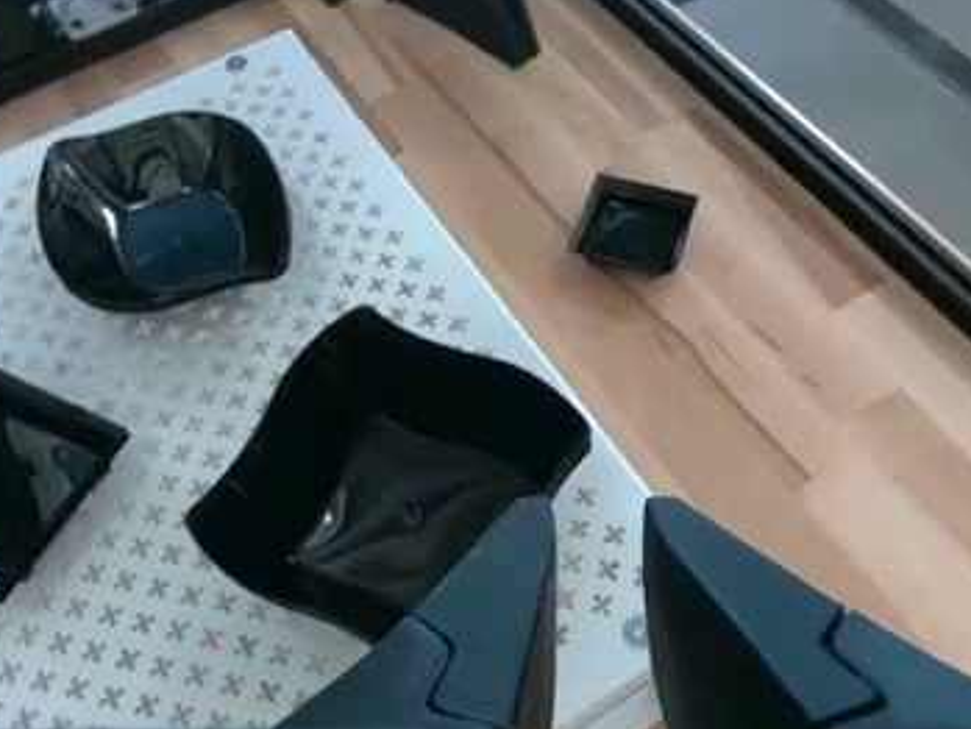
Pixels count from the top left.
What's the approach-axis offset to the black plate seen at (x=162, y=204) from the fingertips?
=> Around 22.8cm
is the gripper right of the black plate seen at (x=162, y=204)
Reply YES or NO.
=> YES
